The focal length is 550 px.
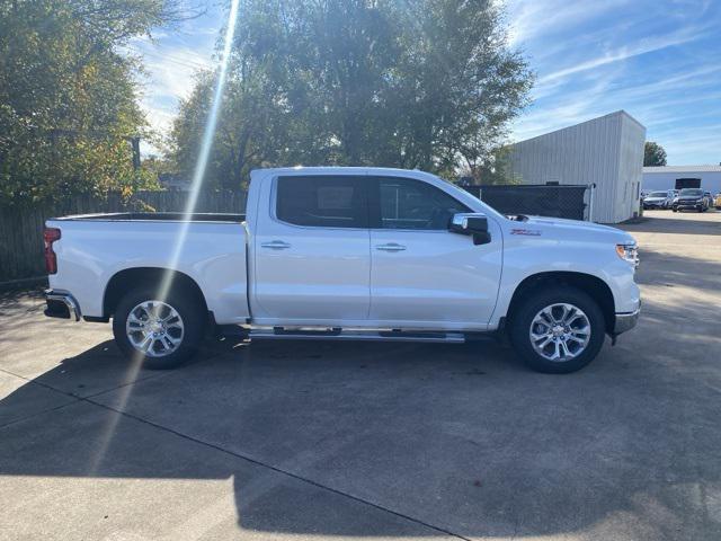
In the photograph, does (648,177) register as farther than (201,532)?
Yes

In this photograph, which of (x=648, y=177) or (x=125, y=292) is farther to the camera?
(x=648, y=177)

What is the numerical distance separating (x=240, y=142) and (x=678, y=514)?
1839 cm

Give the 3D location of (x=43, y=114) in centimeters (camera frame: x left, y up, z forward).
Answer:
(568, 279, 991)

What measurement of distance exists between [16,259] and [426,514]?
407 inches

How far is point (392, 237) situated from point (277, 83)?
13.4 m

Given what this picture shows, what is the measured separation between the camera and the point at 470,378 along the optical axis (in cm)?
533

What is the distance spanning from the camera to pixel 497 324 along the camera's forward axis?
5383 mm

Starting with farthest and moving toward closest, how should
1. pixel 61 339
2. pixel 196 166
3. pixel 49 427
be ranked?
pixel 196 166 → pixel 61 339 → pixel 49 427

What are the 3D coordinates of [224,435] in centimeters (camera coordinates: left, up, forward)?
(100, -122, 409)

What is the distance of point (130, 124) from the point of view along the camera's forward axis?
40.4 ft

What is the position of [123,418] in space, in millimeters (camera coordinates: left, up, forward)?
(1878, -1173, 4383)

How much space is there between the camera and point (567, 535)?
289 cm

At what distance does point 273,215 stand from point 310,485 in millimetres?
2783

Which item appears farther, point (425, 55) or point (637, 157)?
point (637, 157)

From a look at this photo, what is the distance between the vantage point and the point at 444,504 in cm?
318

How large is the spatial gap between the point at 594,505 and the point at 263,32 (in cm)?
1609

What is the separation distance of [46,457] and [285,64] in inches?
591

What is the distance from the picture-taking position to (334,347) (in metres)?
6.34

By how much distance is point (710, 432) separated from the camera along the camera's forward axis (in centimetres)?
410

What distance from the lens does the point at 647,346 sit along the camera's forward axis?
6371mm

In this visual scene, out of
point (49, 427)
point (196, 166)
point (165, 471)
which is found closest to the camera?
point (165, 471)

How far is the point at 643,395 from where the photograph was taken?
16.0ft
